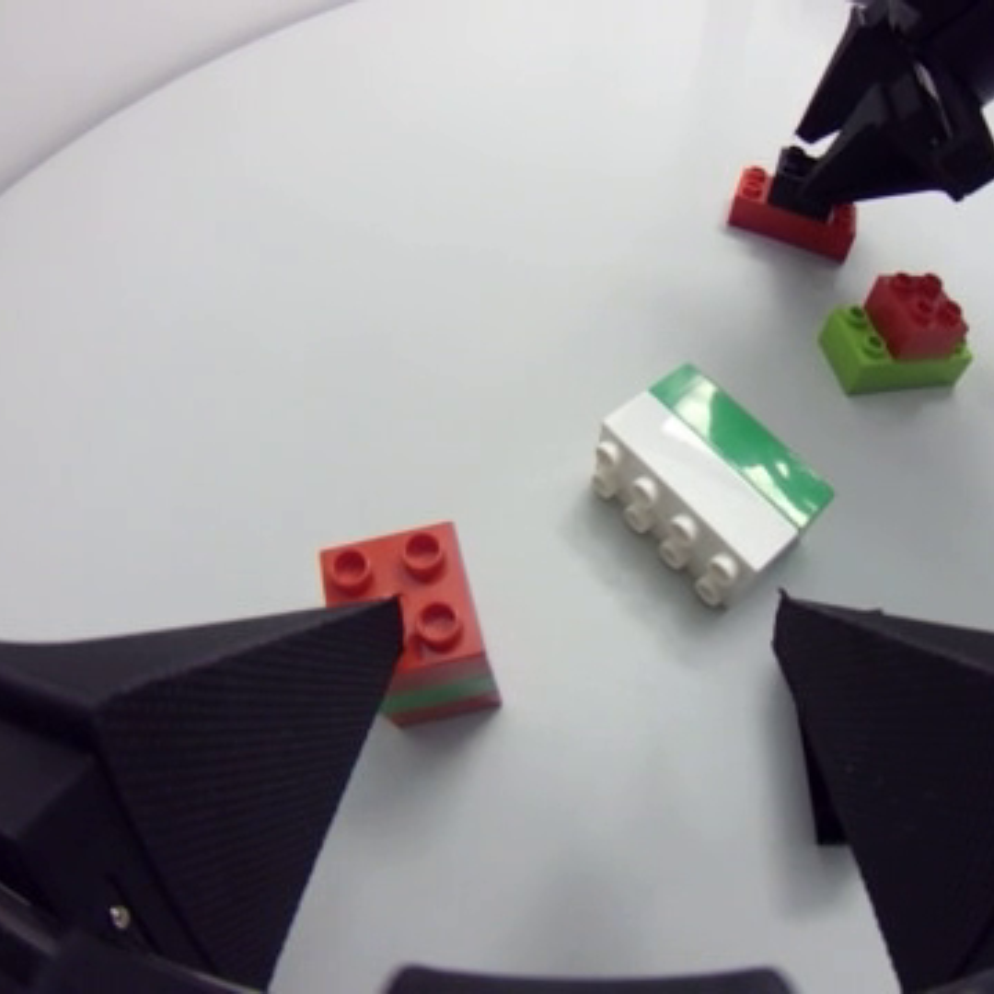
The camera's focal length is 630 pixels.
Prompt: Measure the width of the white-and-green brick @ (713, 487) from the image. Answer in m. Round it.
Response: 0.06 m

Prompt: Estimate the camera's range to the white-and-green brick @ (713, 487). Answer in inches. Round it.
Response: 7 in

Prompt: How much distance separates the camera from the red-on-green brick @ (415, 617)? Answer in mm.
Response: 119 mm

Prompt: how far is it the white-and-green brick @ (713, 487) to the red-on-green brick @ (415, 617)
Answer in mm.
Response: 92 mm

